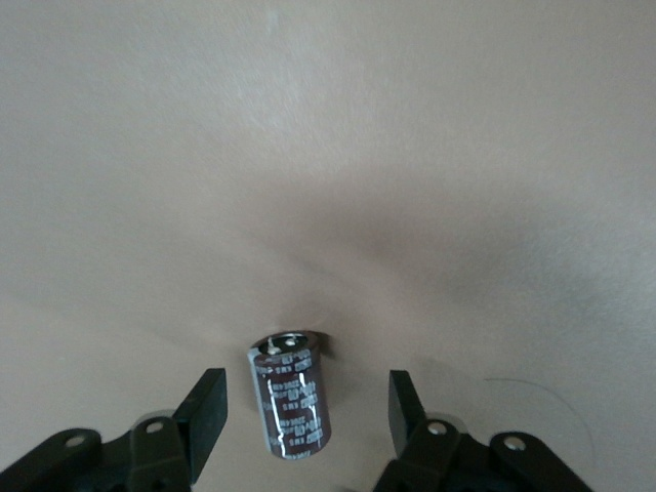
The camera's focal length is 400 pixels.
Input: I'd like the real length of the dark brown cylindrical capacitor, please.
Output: 5.2 cm.
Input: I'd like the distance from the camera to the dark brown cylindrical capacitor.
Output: 16.0 cm.
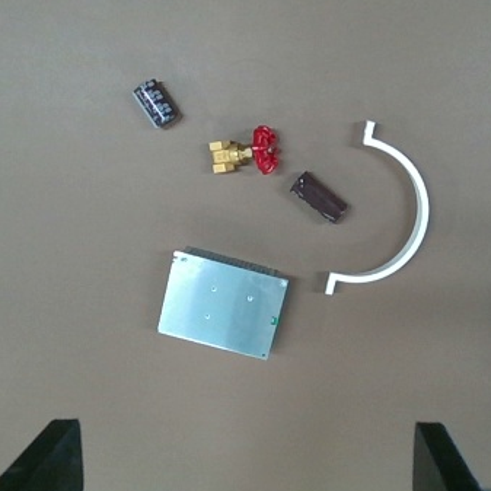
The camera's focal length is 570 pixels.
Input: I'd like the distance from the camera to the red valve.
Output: 59.8 cm.
